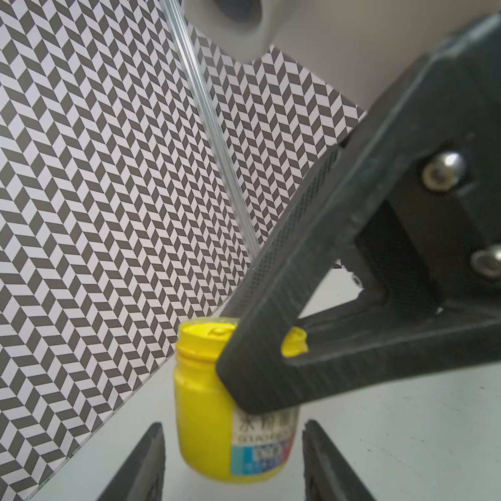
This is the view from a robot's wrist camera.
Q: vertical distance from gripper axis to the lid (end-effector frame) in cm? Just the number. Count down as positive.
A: -3.9
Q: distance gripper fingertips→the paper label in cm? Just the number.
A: 2.7
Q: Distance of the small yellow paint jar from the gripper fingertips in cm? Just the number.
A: 2.4
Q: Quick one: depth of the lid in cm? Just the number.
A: 7.6
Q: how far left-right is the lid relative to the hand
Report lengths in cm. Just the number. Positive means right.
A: -0.4
